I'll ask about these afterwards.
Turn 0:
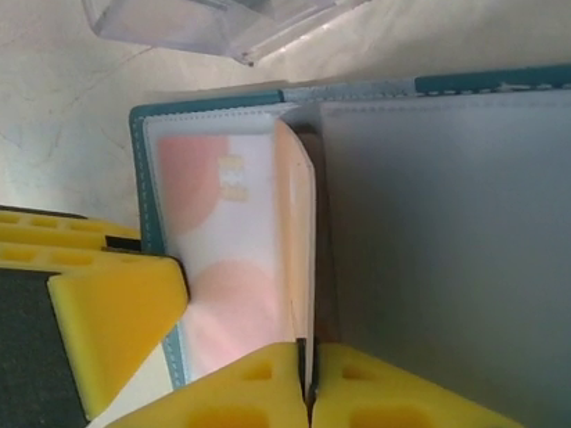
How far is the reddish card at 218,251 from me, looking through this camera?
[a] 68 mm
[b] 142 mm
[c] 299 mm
b
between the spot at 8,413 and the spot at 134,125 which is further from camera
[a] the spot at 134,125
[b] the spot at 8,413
a
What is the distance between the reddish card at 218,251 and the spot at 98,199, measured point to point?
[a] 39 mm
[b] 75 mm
b
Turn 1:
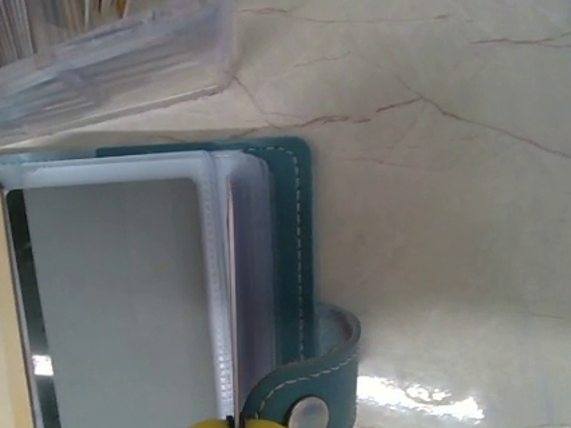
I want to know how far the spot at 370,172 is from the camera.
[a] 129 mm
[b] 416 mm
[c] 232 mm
a
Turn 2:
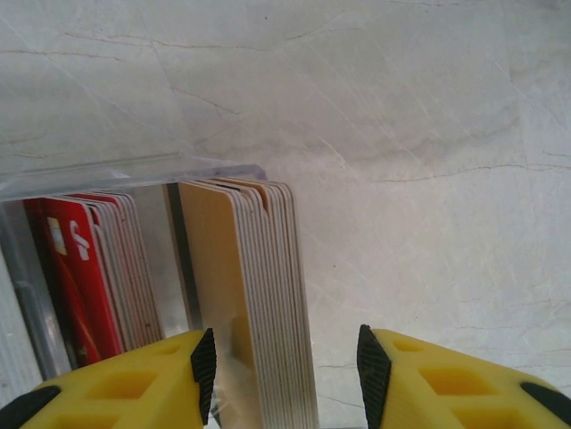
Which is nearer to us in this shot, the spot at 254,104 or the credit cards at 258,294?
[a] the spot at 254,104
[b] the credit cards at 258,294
b
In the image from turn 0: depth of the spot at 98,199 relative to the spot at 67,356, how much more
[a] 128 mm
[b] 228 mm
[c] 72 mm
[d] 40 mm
c
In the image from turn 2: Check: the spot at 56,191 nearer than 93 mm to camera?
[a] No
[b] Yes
a
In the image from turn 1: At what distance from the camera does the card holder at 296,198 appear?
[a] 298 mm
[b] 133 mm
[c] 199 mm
b
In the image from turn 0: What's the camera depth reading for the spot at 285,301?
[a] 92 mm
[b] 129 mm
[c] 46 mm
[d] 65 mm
b
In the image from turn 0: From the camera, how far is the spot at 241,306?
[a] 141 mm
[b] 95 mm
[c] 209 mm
a
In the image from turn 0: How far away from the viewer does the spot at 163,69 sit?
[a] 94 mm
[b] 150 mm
b
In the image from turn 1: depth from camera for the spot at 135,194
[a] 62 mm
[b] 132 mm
b
